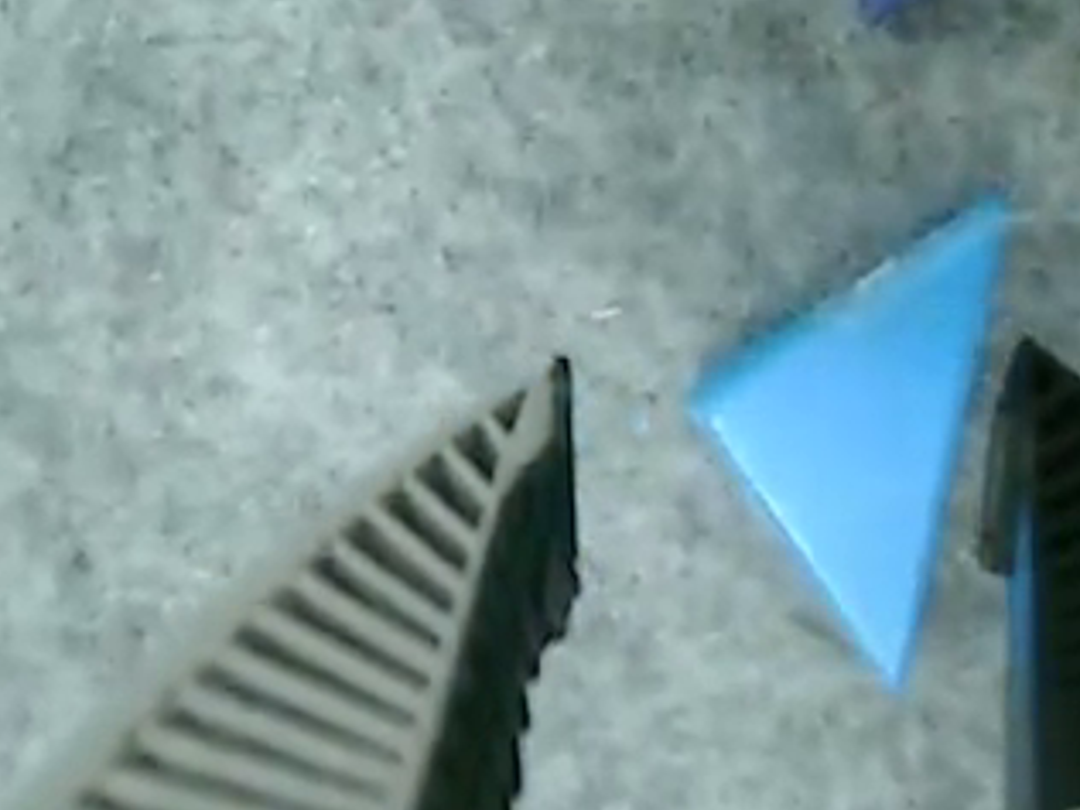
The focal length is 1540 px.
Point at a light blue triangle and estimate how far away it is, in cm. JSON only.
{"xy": [839, 415], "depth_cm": 14.1}
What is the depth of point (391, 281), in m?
0.146
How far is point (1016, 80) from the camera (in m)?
0.143
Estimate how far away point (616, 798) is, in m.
0.158
